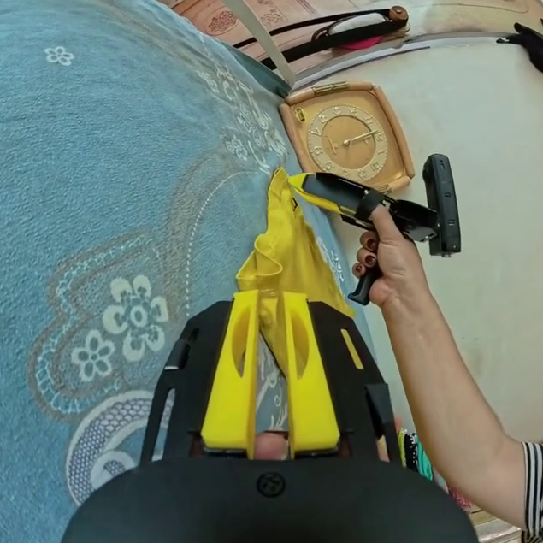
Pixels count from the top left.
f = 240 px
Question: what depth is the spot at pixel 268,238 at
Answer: Roughly 34.7 cm from the viewpoint.

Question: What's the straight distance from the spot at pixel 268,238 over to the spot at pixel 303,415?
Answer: It comes to 29.8 cm.

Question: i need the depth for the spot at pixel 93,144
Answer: 13.8 cm.

